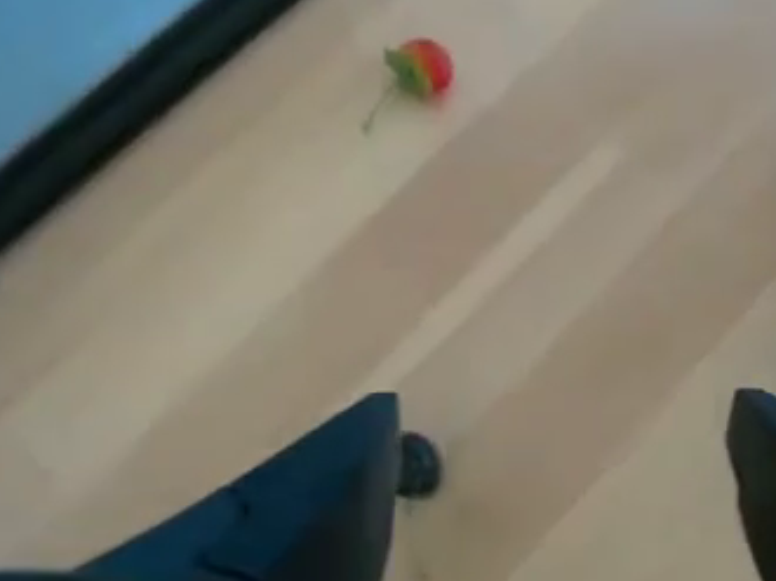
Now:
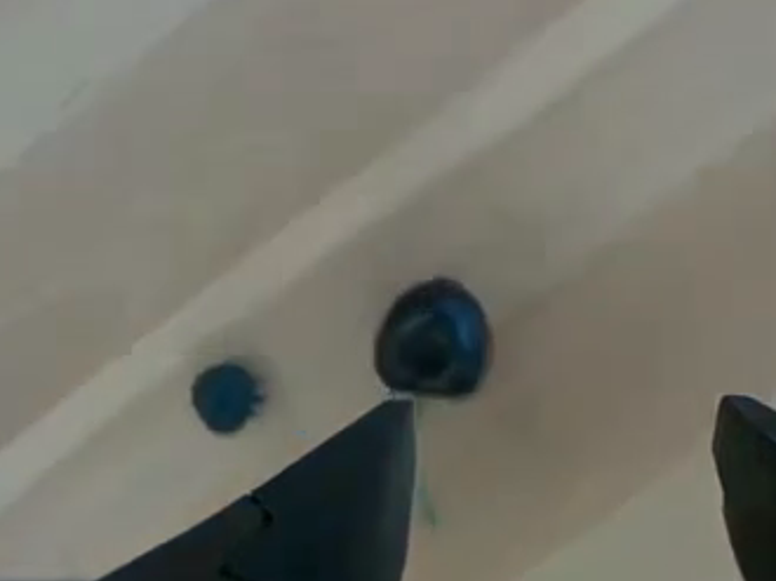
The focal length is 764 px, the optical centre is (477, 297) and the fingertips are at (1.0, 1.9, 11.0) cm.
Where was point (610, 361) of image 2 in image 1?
[511, 468]
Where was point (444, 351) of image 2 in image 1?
[414, 469]
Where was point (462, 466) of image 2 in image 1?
[431, 550]
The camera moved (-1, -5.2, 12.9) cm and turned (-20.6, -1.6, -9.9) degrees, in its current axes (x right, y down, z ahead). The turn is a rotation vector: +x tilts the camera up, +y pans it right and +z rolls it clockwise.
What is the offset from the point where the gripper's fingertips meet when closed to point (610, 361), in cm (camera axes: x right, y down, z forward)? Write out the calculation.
Same point in image 1: (511, 468)
Lens distortion: small
Without the rotation = (511, 468) rotated by (20.6, 1.6, 9.9) degrees = (526, 196)
Parallax in y = 196 − 361 = -165 px
Pixels from centre = 196 − 297 = -101 px
Depth = (focal length × move down − pixels from centre × move ahead) ÷ parallax = (764 × (-5.2) − (-101) × 12.9) ÷ (-165) = (-3972.8 − (-1302.9)) ÷ (-165) = -2669.9 ÷ (-165) = 16.2 cm
Right of the camera = (x − centre x) × depth ÷ focal length = (610 − 477) × 16.2 ÷ 764 = 2.8 cm
Down from the camera = (y − centre y) × depth ÷ focal length = (361 − 297) × 16.2 ÷ 764 = 1.4 cm
Offset = (right, down, depth) − fingertips = (2.8, 1.4, 16.2) − (1.0, 1.9, 11.0) = (1.8, -0.5, 5.2) cm
Would closing now pinch that exact spot? no
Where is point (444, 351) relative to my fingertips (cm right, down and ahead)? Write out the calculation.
Same point in image 1: (414, 469)
Lens distortion: small
Without the rotation = (414, 469) rotated by (20.6, 1.6, 9.9) degrees = (432, 181)
Parallax in y = 181 − 351 = -170 px
Pixels from centre = 181 − 297 = -116 px
Depth = (focal length × move down − pixels from centre × move ahead) ÷ parallax = (764 × (-5.2) − (-116) × 12.9) ÷ (-170) = (-3972.8 − (-1496.4)) ÷ (-170) = -2476.4 ÷ (-170) = 14.6 cm
Right of the camera = (x − centre x) × depth ÷ focal length = (444 − 477) × 14.6 ÷ 764 = -0.6 cm
Down from the camera = (y − centre y) × depth ÷ focal length = (351 − 297) × 14.6 ÷ 764 = 1.0 cm
Offset = (right, down, depth) − fingertips = (-0.6, 1.0, 14.6) − (1.0, 1.9, 11.0) = (-1.6, -0.9, 3.6) cm
Would closing now pinch that exact spot? no
